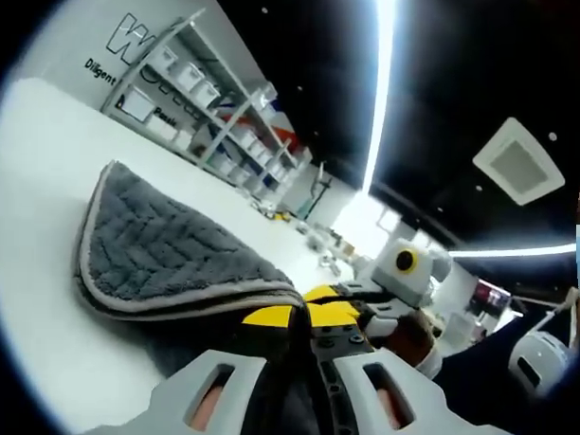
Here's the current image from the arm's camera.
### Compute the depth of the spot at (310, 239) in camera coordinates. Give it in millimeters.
1297 mm or so.

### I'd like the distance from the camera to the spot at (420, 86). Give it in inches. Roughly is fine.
Looks like 68 in.

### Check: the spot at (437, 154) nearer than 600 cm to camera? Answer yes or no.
yes

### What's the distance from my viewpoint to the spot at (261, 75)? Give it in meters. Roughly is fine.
Close to 2.99 m.

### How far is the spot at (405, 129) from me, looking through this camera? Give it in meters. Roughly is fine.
2.70 m.

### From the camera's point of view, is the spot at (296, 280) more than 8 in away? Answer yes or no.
yes

